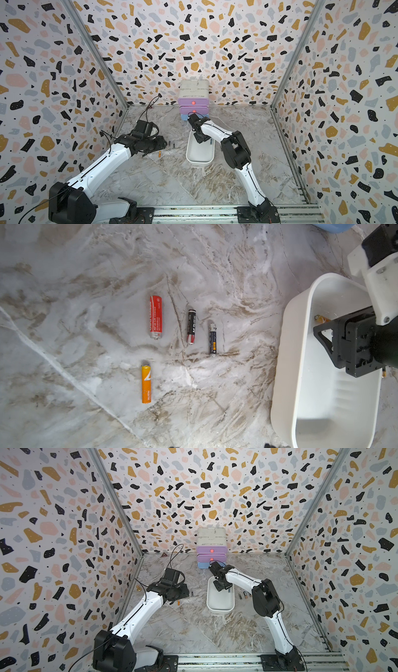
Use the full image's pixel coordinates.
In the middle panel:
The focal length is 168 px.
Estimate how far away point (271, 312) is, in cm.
27.3
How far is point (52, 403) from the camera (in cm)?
18.0
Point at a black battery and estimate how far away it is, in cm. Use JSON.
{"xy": [213, 339], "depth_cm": 23.3}
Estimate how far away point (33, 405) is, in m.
0.174
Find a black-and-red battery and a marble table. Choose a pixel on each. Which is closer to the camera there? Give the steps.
Black-and-red battery: pixel (191, 326), depth ≈ 22.1 cm
Marble table: pixel (65, 281), depth ≈ 18.2 cm
Depths: 18.2 < 22.1
Answer: marble table
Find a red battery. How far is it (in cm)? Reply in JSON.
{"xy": [156, 317], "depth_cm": 20.3}
